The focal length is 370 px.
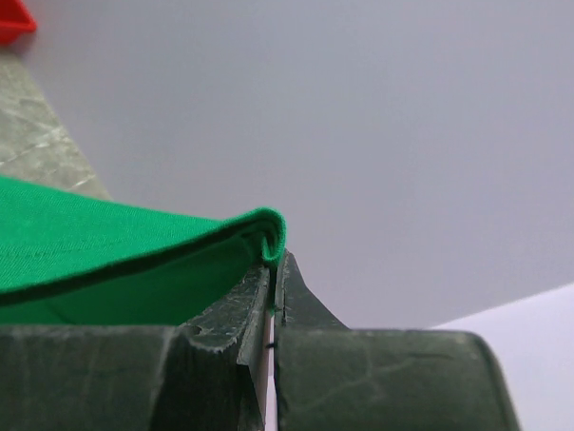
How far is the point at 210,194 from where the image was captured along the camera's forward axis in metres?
0.773

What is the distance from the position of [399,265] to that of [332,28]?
1.442 feet

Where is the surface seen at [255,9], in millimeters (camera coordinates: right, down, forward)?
(-55, -353, 636)

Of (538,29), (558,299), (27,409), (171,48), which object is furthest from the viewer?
(171,48)

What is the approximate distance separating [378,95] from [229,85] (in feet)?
0.892

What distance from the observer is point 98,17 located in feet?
2.353

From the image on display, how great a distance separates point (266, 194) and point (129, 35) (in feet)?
1.323

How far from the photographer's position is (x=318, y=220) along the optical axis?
727mm

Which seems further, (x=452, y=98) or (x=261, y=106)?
(x=261, y=106)

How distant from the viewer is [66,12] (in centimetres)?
73.3

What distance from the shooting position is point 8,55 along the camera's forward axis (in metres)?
0.769

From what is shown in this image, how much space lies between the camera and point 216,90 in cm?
70.1

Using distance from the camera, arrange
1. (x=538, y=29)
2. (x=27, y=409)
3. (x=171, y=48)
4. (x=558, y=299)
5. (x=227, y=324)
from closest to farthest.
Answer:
(x=27, y=409), (x=227, y=324), (x=538, y=29), (x=558, y=299), (x=171, y=48)

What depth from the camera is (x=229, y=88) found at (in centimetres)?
69.2

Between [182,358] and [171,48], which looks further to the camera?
[171,48]

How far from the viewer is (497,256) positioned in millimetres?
652

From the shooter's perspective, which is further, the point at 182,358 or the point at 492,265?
the point at 492,265

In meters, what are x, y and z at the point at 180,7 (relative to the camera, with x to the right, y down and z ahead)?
(-0.194, -0.377, 0.669)

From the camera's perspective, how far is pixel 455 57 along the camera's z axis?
1.884 feet

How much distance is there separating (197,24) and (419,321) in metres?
0.701

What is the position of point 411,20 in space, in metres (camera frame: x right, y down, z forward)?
(0.193, -0.304, 0.576)

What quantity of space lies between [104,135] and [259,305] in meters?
0.826

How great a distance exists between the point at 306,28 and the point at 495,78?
31.2cm
